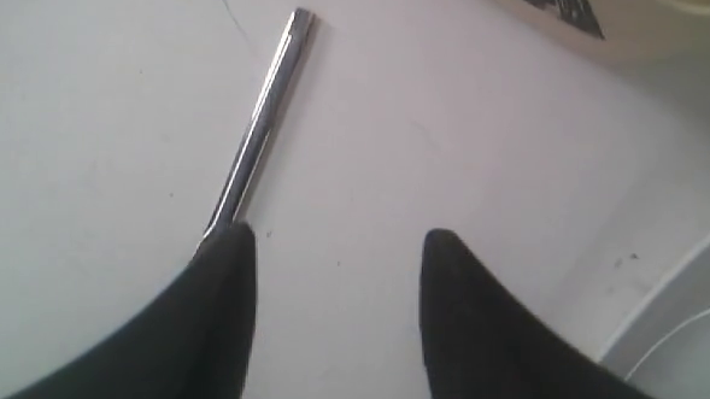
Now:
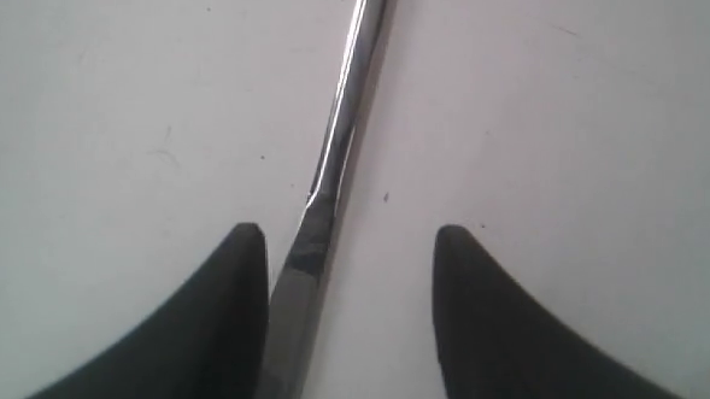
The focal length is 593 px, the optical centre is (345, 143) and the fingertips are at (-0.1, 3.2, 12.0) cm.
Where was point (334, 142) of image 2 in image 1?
[234, 188]
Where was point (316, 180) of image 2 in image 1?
[215, 215]
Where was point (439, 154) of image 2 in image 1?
[318, 205]
